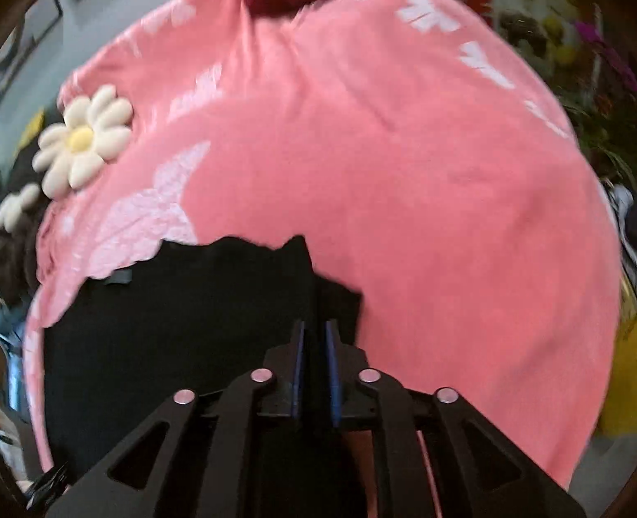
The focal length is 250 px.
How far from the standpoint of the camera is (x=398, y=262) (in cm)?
18.7

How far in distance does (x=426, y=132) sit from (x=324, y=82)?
0.894ft

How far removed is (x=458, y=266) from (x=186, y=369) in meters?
0.204

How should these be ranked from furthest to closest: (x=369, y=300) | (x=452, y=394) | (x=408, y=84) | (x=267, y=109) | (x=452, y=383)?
1. (x=267, y=109)
2. (x=408, y=84)
3. (x=369, y=300)
4. (x=452, y=383)
5. (x=452, y=394)

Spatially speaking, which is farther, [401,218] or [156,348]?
[401,218]

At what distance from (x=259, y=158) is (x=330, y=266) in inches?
7.05

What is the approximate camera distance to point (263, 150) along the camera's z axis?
300 millimetres

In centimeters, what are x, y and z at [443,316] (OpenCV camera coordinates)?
(8.6, 3.9, 15.8)

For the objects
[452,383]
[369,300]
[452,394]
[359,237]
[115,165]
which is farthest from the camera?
[115,165]

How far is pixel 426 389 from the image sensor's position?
13.4cm

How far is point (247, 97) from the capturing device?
47.0 centimetres

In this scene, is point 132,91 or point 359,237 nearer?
point 359,237

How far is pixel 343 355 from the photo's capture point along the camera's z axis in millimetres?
92

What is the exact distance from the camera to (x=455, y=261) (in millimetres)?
179

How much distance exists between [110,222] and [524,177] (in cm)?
52.8

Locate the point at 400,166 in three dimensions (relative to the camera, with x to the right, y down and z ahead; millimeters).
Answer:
(89, -100, 253)

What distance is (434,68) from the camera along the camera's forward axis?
0.885 ft

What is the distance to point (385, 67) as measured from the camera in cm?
30.4

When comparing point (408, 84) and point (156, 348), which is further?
point (408, 84)

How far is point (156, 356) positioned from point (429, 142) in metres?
0.325

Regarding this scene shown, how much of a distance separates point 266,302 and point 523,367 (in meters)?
0.186

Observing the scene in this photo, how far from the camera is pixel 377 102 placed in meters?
0.308

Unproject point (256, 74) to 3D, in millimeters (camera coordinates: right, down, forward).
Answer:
(-168, -502, 551)
